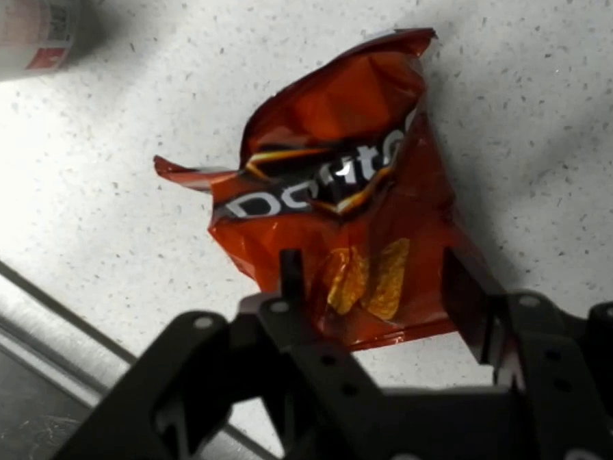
How do the surface at <195, 57> and the surface at <160, 402> compare, which is closer to the camera?
Answer:
the surface at <160, 402>
Checking: how far is the surface at <124, 105> from my camera right now in meters?
Answer:
0.224 meters
Checking: how far is the surface at <195, 57> from the surface at <124, 105> in meters?
Answer:
0.040 meters
From where this photo was taken, how far away is the surface at <316, 14> in meters?
Answer:
0.211 meters
Find the depth of the surface at <74, 194>. Report lengths in meters.
Answer:
0.239 meters
At what distance from the camera does the surface at <535, 7> appear in meters?
Answer:
0.211 meters
Estimate depth: the surface at <395, 421>. Report lengths in meters.
Answer:
0.079 meters
Between the surface at <160, 402> and the surface at <74, 194>, how far is it in meters?
Answer:
0.177 meters
